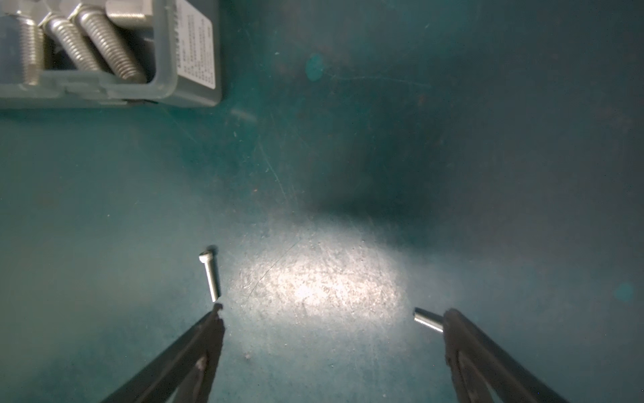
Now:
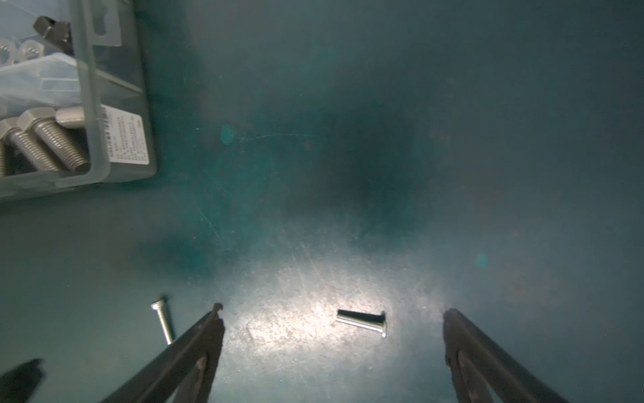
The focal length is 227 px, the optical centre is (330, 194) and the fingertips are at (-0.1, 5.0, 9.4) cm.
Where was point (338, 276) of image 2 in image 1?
[424, 270]
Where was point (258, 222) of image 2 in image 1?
[337, 186]
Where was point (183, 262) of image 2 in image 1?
[239, 215]
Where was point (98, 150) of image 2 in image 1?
[165, 54]
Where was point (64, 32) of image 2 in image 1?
out of view
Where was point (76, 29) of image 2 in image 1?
out of view
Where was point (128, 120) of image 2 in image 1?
[198, 22]
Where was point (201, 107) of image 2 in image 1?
[286, 25]
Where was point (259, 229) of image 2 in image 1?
[337, 196]
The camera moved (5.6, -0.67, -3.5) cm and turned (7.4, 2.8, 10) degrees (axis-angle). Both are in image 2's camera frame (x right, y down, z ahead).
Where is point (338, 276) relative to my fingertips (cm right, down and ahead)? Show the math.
Same point in image 1: (424, 270)
Lens distortion: small
With the camera's turn undone = (424, 270) rotated by (-7.4, -2.8, -10) degrees = (430, 285)
Parallax in x = 430 − 338 = 92 px
Pixels from centre = 430 − 330 = 100 px
Depth = (focal length × move right − pixels from centre × move ahead) / parallax = (227 × 5.6 − 100 × (-3.5)) / 92 = (1271.2 − (-350)) / 92 = 1621.2 / 92 = 17.6 cm
Right of the camera ≈ 0.6 cm
Down from the camera ≈ 6.0 cm
From the fingertips = (right, down, depth) − fingertips = (0.6, 6.0, 17.6) − (-0.1, 5.0, 9.4) = (0.7, 1.0, 8.2) cm
If I closed now, would that point be between the fingertips? no
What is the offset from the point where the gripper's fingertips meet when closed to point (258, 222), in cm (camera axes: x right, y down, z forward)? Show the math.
Same point in image 1: (337, 186)
Lens distortion: small
With the camera's turn undone = (337, 186) rotated by (-7.4, -2.8, -10) degrees = (327, 215)
Parallax in x = 327 − 258 = 69 px
Pixels from centre = 327 − 330 = -3 px
Depth = (focal length × move right − pixels from centre × move ahead) / parallax = (227 × 5.6 − (-3) × (-3.5)) / 69 = (1271.2 − 10.5) / 69 = 1260.7 / 69 = 18.3 cm
Right of the camera ≈ -5.9 cm
Down from the camera ≈ 2.1 cm
From the fingertips = (right, down, depth) − fingertips = (-5.9, 2.1, 18.3) − (-0.1, 5.0, 9.4) = (-5.8, -2.9, 8.9) cm
If I closed now, would that point be between the fingertips? no
